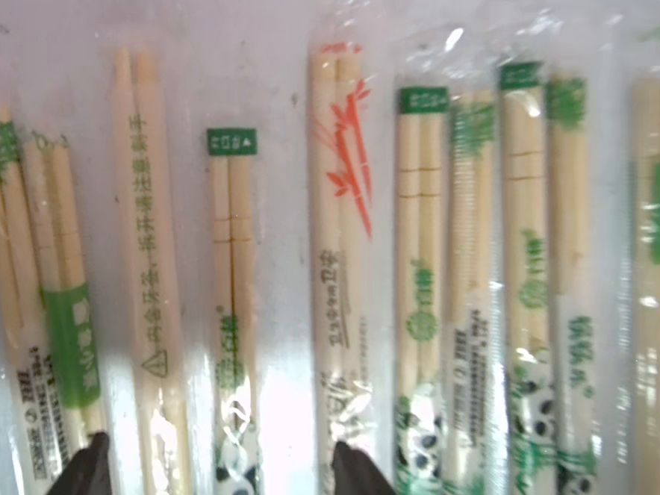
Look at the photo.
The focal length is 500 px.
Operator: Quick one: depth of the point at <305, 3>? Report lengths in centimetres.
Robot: 11.7 cm.
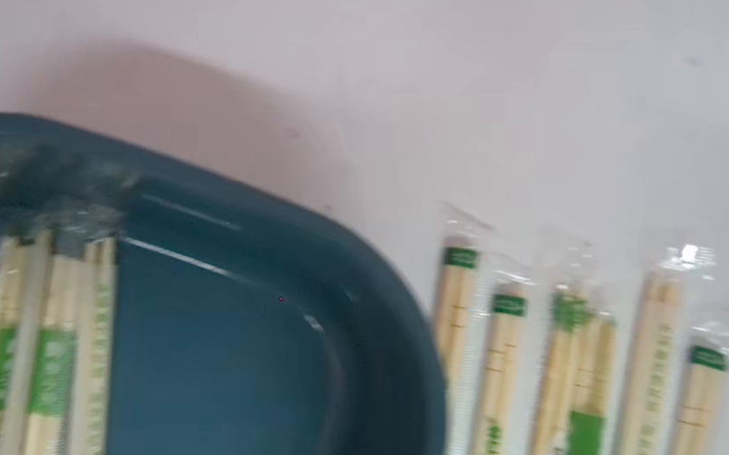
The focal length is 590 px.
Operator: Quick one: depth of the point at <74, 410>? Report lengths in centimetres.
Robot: 18.0 cm.
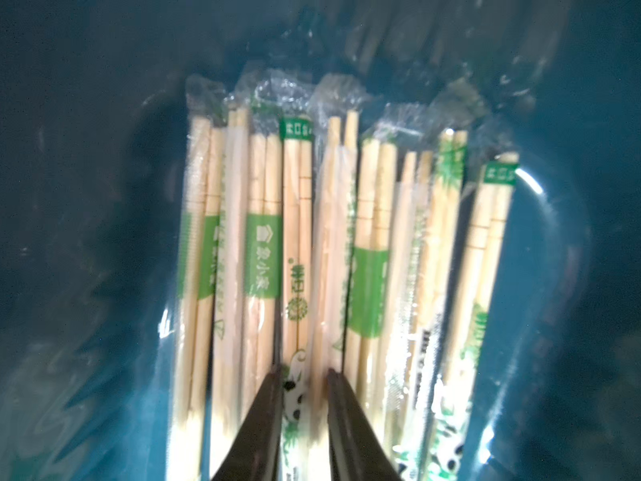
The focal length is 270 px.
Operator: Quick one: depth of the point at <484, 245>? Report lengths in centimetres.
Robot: 8.6 cm.
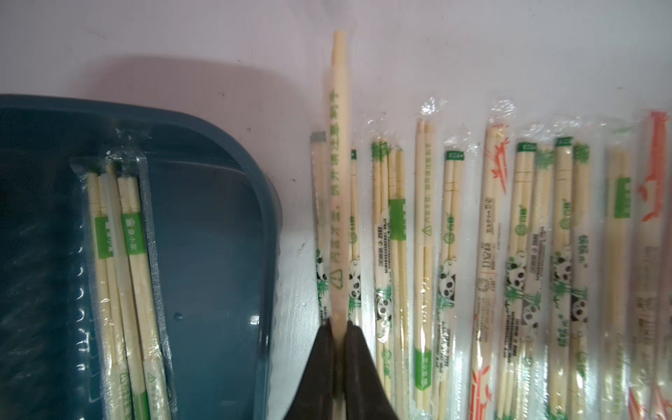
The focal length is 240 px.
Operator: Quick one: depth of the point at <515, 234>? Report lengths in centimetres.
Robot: 16.5 cm.
